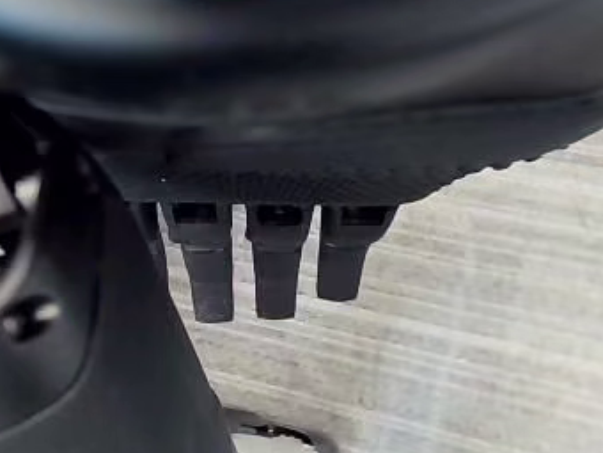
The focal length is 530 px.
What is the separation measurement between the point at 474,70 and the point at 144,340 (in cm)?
5.1

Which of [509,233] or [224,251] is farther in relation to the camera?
[509,233]

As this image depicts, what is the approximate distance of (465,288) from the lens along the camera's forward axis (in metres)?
0.649

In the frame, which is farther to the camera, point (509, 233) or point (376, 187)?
point (509, 233)

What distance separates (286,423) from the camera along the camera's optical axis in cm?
64.1

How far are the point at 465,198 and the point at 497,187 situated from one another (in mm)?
39

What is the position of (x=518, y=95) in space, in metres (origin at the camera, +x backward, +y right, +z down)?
(-0.066, 0.026, -0.015)

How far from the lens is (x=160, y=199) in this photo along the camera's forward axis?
0.083 metres

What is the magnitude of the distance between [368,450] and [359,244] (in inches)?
21.07

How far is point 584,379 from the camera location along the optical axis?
1.999ft

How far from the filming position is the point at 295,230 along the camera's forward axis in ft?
0.451

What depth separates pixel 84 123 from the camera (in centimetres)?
5.9

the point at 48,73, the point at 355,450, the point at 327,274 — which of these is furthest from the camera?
the point at 355,450

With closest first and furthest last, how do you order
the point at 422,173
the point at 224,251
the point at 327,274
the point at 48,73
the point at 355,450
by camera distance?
the point at 48,73
the point at 422,173
the point at 224,251
the point at 327,274
the point at 355,450

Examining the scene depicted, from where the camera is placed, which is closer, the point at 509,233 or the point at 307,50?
the point at 307,50

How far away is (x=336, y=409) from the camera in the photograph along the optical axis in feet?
2.091

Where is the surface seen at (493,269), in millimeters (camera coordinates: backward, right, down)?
(-649, 227, 52)

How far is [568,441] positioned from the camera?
0.596m

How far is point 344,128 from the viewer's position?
65 millimetres

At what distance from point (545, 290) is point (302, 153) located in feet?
2.096

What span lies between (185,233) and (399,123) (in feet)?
0.230

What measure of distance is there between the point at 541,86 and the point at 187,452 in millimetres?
67

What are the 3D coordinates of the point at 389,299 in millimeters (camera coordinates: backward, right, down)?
(-658, 107, 90)
